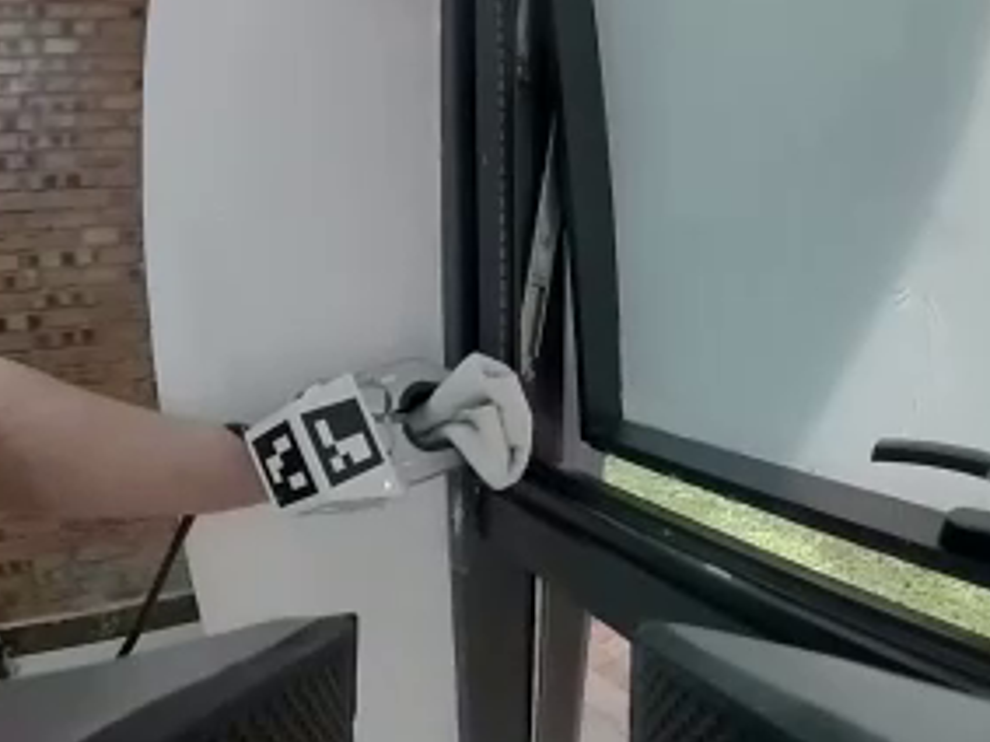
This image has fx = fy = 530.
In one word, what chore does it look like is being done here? Cleaning
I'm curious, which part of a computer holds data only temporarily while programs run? RAM
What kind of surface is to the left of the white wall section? A brick wall
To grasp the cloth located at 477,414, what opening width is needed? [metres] 0.087 m
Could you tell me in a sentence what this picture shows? A person's arm with black-and-white square markers at the wrist reaches toward a dark frame beside an open window, next to a white wall and some brickwork.
